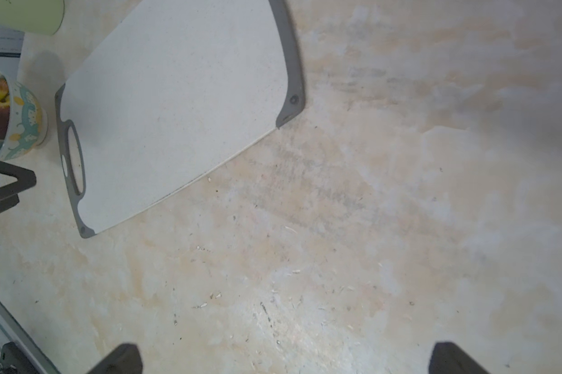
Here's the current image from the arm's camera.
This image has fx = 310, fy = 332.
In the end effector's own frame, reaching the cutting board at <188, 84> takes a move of 102 millimetres to the left, 19 millimetres up and 250 millimetres forward.
